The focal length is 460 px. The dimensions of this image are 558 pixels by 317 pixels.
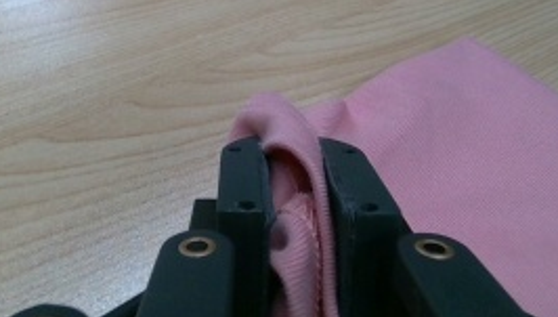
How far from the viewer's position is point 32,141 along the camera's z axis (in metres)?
0.128

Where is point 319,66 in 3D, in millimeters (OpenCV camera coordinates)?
(15, -35, 174)

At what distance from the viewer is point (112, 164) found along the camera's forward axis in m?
0.130

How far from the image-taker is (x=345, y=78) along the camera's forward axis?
0.567 feet

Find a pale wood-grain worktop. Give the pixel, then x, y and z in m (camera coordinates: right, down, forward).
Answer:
[68,55], at (-0.072, -0.035, 0.148)

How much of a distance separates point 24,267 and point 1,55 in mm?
75

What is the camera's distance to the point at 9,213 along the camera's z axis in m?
0.115

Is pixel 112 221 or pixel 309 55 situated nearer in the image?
pixel 112 221

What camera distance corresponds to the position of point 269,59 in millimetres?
169

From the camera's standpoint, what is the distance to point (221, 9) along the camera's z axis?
0.588ft

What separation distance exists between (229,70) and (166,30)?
0.096 ft

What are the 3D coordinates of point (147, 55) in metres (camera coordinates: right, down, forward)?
(-0.046, -0.036, 0.156)

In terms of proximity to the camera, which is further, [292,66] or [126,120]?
[292,66]

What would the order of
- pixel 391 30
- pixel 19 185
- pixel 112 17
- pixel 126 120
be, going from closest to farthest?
1. pixel 19 185
2. pixel 126 120
3. pixel 112 17
4. pixel 391 30

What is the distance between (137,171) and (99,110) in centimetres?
2.6

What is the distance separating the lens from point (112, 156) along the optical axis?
131mm

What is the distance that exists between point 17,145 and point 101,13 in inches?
2.49

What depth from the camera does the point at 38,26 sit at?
6.01 inches
